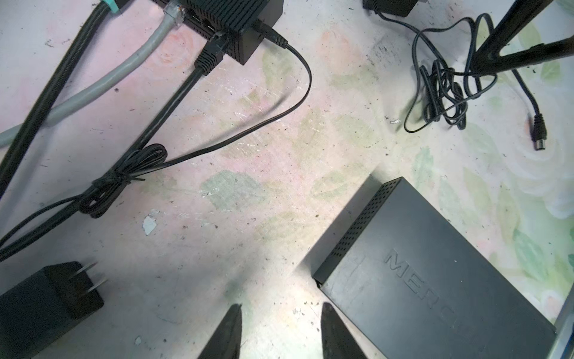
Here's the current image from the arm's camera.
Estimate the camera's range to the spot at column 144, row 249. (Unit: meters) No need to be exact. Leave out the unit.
0.15
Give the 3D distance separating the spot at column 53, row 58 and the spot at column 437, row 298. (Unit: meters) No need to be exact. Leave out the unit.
0.34
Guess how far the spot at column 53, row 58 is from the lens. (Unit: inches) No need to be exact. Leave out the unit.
6
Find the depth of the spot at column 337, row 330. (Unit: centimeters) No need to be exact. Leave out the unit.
7
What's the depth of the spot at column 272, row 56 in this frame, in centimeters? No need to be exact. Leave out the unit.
19
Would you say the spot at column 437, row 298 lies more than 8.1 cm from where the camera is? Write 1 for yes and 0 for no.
1
